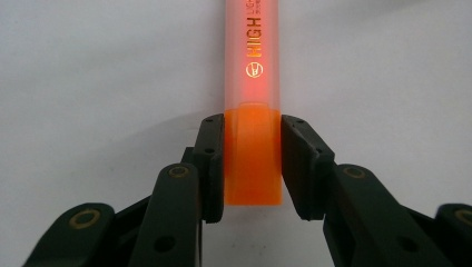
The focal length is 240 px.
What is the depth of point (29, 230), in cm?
10.6
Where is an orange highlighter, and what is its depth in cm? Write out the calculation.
Position in the image: (253, 175)
Endpoints: (225, 102), (278, 102)
Size in pixels = 278 − 225 = 53 px
Real size ≈ 2.1 cm
Depth = focal length × real size / size in pixels = 240 × 2.1 / 53 = 9.5 cm
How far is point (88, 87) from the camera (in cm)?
11.6
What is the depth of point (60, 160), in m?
0.11
